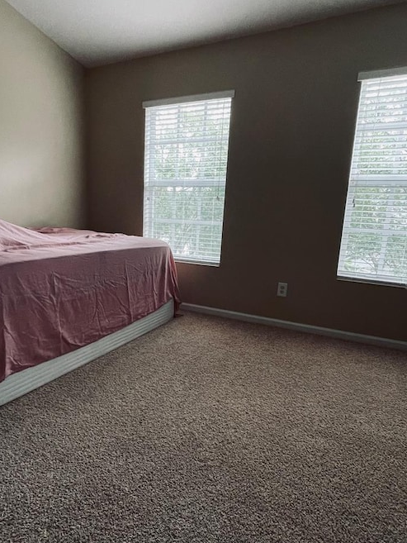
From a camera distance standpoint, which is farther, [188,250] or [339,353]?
[188,250]

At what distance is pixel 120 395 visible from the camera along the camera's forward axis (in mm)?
1680

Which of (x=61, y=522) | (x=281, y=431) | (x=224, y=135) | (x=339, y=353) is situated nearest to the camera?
(x=61, y=522)

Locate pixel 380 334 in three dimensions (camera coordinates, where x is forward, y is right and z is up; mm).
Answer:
(2596, 1314, -472)

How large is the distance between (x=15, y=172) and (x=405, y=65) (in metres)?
3.00

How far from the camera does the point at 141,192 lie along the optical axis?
130 inches

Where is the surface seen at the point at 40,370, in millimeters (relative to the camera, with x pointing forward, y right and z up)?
(1707, -856, -521)

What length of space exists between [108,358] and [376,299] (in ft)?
6.46

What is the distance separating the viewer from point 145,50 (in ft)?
9.98

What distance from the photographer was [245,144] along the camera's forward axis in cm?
286

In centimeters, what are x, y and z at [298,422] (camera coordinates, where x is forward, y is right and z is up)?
(155, 43, -69)

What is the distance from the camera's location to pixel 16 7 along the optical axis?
8.76ft

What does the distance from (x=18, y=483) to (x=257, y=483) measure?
82 cm

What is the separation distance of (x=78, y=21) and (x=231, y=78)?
51.6 inches

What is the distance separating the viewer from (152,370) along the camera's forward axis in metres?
1.98

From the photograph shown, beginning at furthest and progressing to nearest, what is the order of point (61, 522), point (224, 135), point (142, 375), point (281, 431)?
point (224, 135)
point (142, 375)
point (281, 431)
point (61, 522)

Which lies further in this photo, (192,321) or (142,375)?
(192,321)

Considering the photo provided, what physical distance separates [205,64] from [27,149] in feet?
5.53

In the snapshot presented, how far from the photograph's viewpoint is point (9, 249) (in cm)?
172

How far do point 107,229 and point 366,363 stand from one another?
2.66 metres

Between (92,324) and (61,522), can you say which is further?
(92,324)

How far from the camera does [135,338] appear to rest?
249 centimetres

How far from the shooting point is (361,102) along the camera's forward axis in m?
2.50
